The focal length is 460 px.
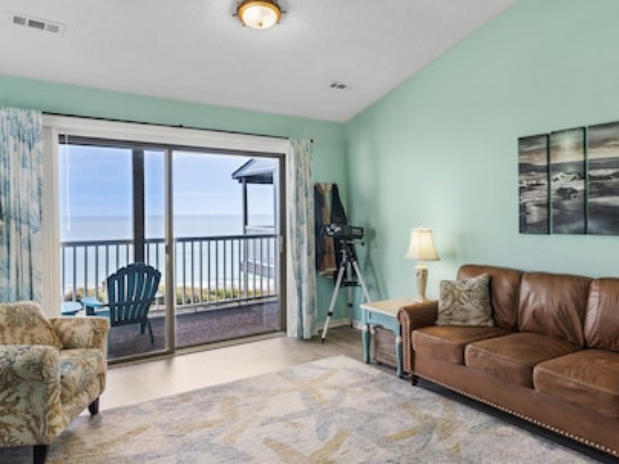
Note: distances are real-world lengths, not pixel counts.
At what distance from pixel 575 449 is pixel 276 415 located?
185 cm

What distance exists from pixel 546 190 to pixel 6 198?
413 centimetres

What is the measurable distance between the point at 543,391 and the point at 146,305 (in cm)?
370

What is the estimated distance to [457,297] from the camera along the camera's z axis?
351cm

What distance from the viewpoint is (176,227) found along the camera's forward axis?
483cm

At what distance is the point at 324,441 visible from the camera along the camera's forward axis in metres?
2.76

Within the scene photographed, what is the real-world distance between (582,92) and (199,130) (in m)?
3.44

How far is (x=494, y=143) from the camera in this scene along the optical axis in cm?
371

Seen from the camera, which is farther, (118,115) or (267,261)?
(267,261)

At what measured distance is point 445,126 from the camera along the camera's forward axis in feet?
13.7

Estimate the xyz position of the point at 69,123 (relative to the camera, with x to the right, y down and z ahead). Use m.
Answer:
(-1.96, -0.92, 4.17)

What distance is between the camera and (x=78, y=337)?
133 inches

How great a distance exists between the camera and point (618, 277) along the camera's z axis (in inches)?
113

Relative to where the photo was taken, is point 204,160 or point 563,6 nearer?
point 563,6

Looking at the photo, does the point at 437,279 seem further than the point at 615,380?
Yes

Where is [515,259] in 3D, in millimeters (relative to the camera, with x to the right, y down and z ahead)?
(1704, 230, 3585)

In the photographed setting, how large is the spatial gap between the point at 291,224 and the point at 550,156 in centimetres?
282

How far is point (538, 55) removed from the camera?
3.30 m

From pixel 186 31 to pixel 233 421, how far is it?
279cm

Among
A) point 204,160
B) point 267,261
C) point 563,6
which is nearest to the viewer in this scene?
point 563,6

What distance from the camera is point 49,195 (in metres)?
4.19

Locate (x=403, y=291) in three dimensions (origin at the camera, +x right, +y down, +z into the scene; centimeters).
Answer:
(101, 63, 479)

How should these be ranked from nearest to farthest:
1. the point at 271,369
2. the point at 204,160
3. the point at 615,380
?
1. the point at 615,380
2. the point at 271,369
3. the point at 204,160
